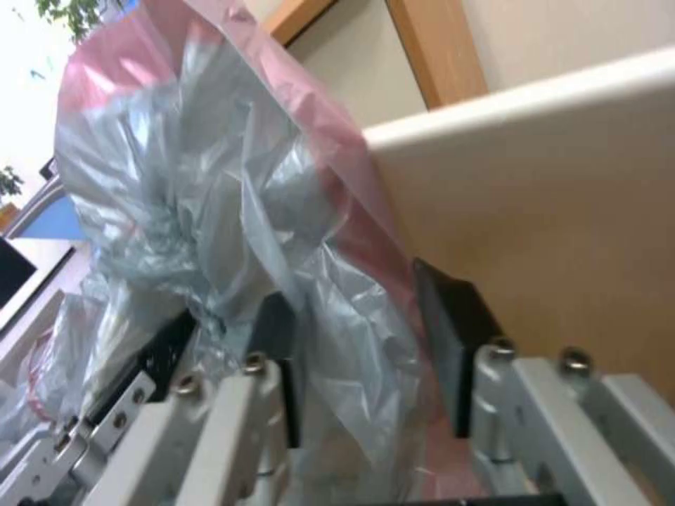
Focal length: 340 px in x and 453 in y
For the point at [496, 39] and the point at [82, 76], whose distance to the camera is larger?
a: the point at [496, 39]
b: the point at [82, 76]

a

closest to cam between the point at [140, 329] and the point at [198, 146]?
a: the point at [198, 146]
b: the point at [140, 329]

a

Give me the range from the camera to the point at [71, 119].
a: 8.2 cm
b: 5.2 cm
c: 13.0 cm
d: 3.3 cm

c

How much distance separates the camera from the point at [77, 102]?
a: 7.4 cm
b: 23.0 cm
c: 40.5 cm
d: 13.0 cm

d

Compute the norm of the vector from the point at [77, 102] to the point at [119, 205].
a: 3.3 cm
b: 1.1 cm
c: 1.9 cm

a

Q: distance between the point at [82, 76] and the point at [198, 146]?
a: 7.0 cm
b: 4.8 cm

b

